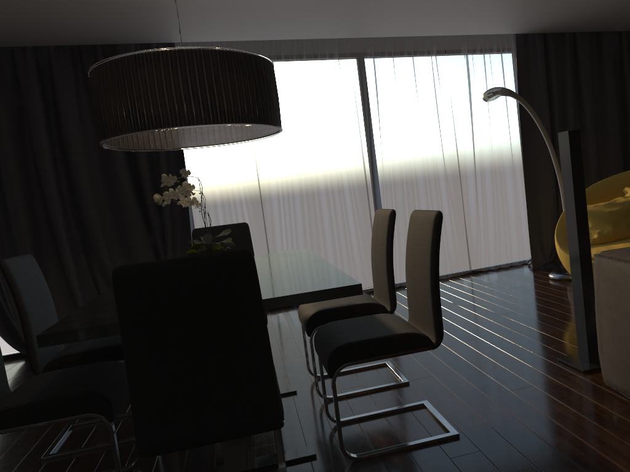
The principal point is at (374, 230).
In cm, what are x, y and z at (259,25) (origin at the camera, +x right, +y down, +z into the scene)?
(-93, -166, 436)

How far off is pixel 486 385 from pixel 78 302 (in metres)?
3.44

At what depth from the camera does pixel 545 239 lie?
594 centimetres

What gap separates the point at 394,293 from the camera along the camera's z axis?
293 cm

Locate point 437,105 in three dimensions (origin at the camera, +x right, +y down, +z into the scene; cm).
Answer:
(67, -135, 581)

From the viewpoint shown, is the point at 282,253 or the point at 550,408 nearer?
the point at 550,408

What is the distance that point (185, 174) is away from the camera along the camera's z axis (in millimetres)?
2233

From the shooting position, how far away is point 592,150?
610 centimetres

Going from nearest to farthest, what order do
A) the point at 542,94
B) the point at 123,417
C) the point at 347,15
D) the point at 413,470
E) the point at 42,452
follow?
the point at 413,470
the point at 42,452
the point at 123,417
the point at 347,15
the point at 542,94

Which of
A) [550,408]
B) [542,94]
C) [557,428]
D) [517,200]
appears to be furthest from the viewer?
[517,200]

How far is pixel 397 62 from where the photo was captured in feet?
18.7

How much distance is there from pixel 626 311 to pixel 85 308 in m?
2.19

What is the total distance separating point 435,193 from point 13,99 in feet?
13.0

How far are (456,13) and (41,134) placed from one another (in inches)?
142

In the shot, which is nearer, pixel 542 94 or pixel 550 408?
pixel 550 408

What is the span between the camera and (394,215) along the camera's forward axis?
2.93m

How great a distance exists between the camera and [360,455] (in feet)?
7.24

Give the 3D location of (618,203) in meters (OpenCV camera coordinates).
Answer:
(2.01, -0.23, 4.46)

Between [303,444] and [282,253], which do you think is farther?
[282,253]

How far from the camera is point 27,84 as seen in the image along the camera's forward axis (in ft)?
14.3

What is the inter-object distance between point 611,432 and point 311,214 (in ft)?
12.3

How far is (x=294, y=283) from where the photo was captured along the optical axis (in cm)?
209

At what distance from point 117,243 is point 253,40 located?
2268 mm
